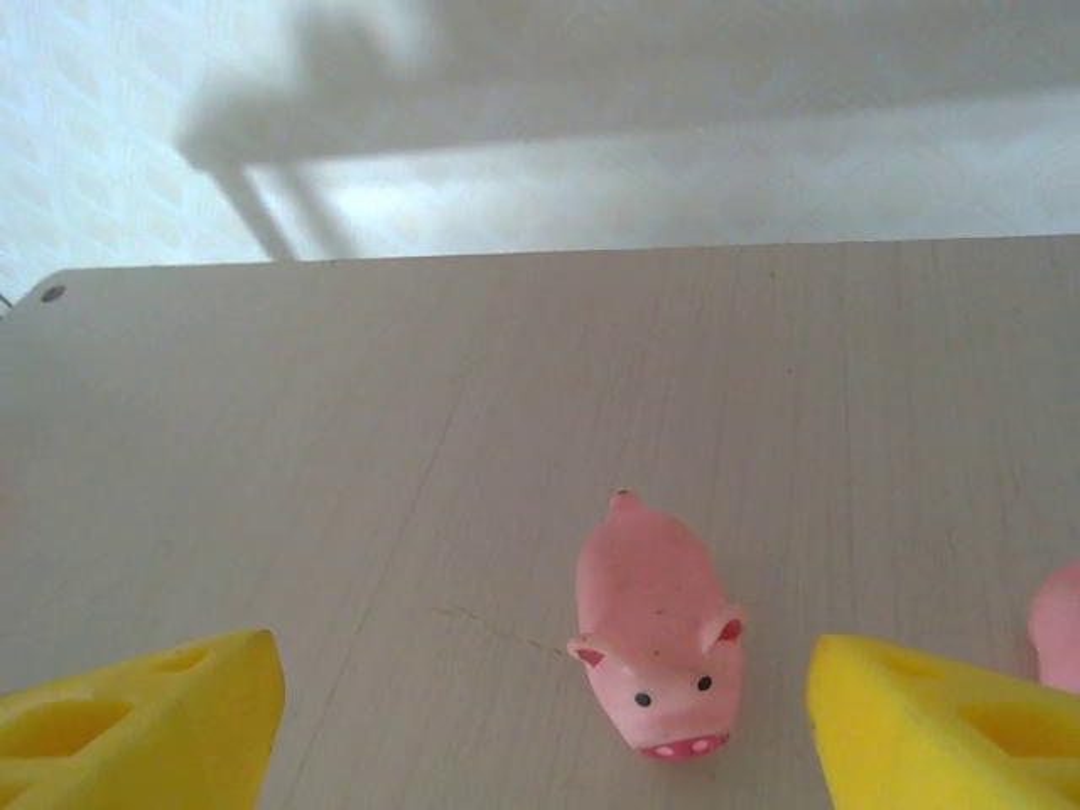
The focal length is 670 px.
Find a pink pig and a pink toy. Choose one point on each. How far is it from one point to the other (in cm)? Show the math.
Pink pig: pixel (658, 645), depth ≈ 11.8 cm
Pink toy: pixel (1055, 608), depth ≈ 11.4 cm
Difference in the image plane ≈ 6.9 cm
Depth difference = 11.8 − 11.4 = 0.4 cm
Distance = √(difference in the image plane² + depth difference²) = √(6.9² + 0.4²) = 6.9 cm
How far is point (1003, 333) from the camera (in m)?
0.174
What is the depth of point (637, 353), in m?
0.202
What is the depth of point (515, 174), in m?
0.334
